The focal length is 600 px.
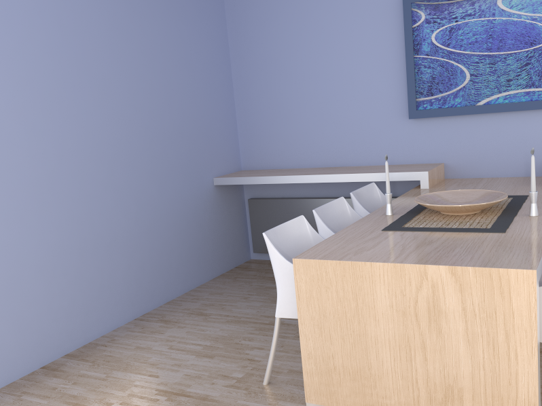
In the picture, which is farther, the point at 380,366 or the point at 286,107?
the point at 286,107

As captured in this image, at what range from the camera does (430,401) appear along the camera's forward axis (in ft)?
8.18

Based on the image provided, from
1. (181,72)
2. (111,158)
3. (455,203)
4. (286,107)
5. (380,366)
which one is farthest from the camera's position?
(286,107)

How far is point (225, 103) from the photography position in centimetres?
528

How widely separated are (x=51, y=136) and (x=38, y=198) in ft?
1.29

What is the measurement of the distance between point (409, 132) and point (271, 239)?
2080mm

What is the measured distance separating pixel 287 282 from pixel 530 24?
2.58m

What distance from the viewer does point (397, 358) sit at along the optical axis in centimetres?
253

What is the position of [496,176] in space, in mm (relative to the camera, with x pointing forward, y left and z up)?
(4448, -1655, 197)

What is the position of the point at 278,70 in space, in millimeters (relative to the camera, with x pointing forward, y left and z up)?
(5151, -60, 1128)

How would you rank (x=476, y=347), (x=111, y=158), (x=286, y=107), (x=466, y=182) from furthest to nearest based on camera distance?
(x=286, y=107) → (x=466, y=182) → (x=111, y=158) → (x=476, y=347)

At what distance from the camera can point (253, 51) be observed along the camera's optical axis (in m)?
5.23

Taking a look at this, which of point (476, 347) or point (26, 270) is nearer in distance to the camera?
point (476, 347)

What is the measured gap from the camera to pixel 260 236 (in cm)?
546

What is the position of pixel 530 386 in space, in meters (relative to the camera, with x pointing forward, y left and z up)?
(2.29, -0.99, -0.70)

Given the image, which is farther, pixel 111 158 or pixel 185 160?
pixel 185 160

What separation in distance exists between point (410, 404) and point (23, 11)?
2.96 meters

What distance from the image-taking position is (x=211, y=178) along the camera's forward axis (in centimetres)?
510

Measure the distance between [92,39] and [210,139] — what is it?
1.43 meters

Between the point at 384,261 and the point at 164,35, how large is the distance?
2.86 meters

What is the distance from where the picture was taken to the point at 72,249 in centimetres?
378

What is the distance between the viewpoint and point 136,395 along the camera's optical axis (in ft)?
10.1

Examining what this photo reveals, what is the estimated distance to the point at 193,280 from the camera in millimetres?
4864
